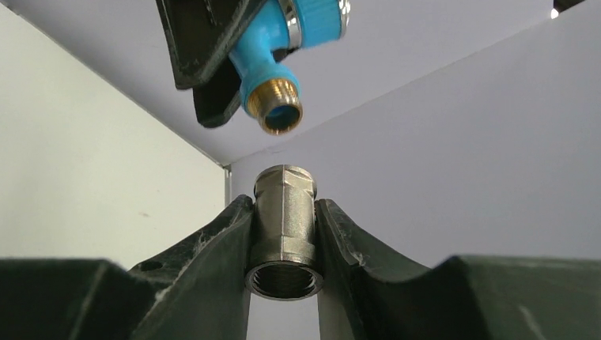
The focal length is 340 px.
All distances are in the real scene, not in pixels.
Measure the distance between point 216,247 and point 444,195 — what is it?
2.348 feet

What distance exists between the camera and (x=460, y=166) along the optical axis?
73.9 centimetres

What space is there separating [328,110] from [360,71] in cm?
14.4

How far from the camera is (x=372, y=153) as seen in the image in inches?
33.79

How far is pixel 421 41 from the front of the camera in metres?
0.81

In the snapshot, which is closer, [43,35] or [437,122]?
[43,35]

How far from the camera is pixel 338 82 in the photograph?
0.88m

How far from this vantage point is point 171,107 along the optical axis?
864mm

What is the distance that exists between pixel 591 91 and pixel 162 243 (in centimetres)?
92.0

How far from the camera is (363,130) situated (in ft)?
2.97

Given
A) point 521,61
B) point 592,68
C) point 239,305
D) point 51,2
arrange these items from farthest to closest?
1. point 521,61
2. point 592,68
3. point 51,2
4. point 239,305

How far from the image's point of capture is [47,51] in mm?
618

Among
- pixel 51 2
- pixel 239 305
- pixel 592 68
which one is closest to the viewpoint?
pixel 239 305

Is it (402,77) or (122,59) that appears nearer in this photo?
(122,59)

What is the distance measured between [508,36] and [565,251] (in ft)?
1.73

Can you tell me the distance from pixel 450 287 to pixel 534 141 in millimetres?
800

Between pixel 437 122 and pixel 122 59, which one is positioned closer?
pixel 122 59

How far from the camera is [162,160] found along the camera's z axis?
2.639ft

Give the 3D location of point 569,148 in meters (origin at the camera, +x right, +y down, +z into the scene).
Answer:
(0.510, -0.041, 0.654)

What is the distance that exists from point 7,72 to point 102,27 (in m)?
0.20

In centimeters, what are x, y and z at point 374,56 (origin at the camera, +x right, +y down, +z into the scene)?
(17.9, -27.6, 82.8)

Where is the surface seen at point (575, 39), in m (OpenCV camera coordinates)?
(0.598, -0.284, 0.749)

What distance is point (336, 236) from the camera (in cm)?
9.8
